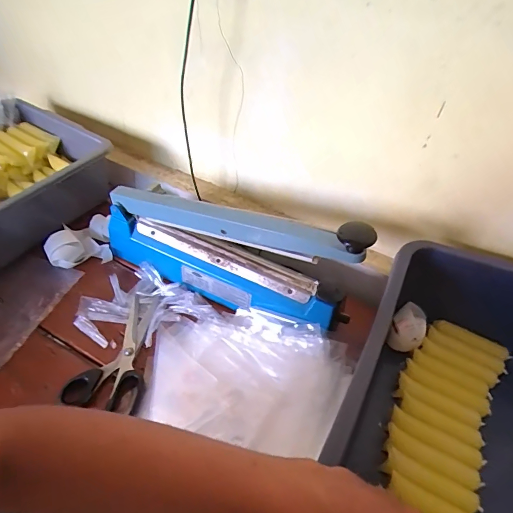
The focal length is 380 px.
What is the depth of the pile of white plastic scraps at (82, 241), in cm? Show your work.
Edge pixels: (43, 247), (110, 247)
True span ≈ 11.4 cm
Span in pixels = 110 − 43 = 67 px
Distance = focal length × true span / span in pixels = 380 × 11.4 / 67 = 64.7 cm
